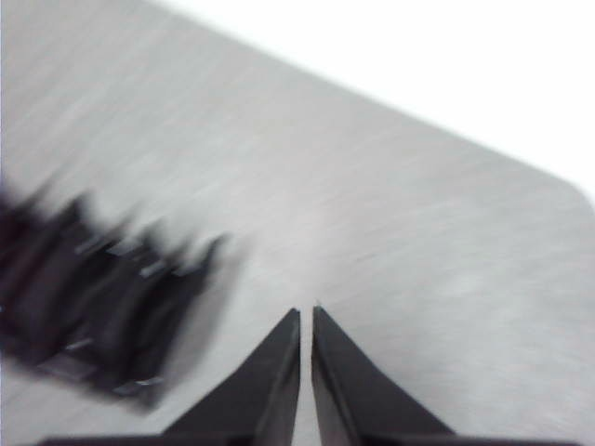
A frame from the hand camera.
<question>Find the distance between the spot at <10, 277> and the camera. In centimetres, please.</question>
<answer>About 26.2 centimetres.</answer>
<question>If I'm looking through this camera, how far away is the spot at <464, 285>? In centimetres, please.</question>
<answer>Its depth is about 44.2 centimetres.</answer>
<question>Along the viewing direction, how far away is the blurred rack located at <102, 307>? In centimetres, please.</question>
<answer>Looks like 27.6 centimetres.</answer>
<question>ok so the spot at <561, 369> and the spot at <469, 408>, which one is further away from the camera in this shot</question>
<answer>That would be the spot at <561, 369>.</answer>
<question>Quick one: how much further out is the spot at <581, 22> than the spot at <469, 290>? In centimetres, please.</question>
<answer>Roughly 7.4 centimetres.</answer>
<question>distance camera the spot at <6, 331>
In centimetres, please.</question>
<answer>The camera is 25.4 centimetres from the spot at <6, 331>.</answer>
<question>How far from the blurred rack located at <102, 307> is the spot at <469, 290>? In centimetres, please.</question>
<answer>34.6 centimetres</answer>
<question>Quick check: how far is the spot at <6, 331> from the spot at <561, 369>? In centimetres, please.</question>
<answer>They're about 49.8 centimetres apart.</answer>
